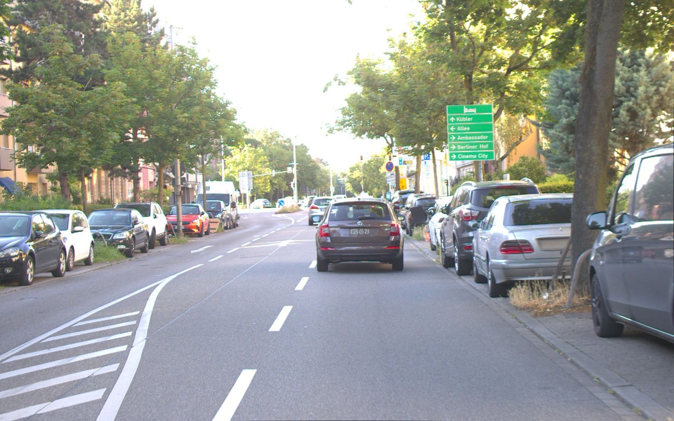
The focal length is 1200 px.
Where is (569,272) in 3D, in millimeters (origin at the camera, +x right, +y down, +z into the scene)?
(3055, 863, 15669)

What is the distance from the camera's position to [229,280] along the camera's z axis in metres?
21.6

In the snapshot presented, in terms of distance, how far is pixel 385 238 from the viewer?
891 inches

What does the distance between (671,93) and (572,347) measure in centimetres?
2187

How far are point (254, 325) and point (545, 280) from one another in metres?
4.17

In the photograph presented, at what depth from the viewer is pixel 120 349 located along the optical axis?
39.6ft

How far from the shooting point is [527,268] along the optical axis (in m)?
15.9

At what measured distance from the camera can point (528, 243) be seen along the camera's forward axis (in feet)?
52.2

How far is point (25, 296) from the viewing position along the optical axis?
21.0 m

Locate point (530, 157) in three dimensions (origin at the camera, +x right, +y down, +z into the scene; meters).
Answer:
(11.88, -2.92, 73.03)

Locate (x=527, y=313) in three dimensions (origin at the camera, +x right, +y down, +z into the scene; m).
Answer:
(2.34, 1.29, 14.66)

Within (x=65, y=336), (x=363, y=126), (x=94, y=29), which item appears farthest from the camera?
(x=363, y=126)

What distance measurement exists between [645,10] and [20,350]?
9.57 meters

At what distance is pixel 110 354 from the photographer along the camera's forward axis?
11.8 m

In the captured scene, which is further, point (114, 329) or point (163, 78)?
point (163, 78)

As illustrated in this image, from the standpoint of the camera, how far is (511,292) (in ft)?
54.9

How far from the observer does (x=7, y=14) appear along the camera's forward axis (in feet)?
68.4

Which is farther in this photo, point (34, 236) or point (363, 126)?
point (363, 126)

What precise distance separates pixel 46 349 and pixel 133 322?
243cm

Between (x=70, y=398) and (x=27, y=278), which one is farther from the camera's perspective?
(x=27, y=278)

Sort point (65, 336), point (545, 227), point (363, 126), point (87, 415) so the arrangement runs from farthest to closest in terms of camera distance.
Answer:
point (363, 126) > point (545, 227) > point (65, 336) > point (87, 415)

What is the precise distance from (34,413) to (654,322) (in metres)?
5.04

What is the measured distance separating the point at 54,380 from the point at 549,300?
6944 mm
